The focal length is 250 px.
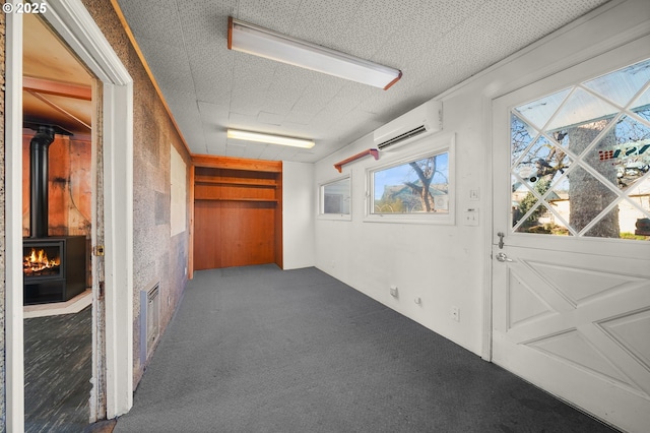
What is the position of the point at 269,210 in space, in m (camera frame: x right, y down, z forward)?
(-1.32, -0.13, 5.87)

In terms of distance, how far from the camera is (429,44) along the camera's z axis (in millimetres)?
1679

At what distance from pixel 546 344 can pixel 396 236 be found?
5.39 feet

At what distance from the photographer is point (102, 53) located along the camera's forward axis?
1263 mm

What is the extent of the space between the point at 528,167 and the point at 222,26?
2.32 meters

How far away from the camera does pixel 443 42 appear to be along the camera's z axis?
5.46 ft

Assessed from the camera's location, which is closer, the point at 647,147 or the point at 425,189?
the point at 647,147

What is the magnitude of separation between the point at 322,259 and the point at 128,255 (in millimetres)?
3880

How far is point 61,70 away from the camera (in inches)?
76.3

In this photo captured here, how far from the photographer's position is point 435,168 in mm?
2701

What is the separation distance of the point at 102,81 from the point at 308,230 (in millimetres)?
4332

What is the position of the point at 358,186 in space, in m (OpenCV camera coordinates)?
(0.52, -0.47, 3.88)

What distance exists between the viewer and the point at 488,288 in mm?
2010

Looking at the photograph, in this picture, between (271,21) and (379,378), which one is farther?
(379,378)

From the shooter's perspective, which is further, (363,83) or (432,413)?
(363,83)

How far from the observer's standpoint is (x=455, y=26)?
1.52m

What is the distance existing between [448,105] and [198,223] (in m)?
5.00

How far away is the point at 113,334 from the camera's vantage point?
1478mm

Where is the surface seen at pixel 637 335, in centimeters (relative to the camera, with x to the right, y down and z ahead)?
(169, 65, 133)

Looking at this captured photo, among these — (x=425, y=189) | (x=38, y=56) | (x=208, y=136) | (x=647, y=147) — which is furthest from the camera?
(x=208, y=136)

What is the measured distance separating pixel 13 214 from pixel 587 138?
274 cm

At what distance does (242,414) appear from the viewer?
4.92 ft

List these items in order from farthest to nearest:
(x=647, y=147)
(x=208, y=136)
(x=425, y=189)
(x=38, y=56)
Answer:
(x=208, y=136), (x=425, y=189), (x=38, y=56), (x=647, y=147)
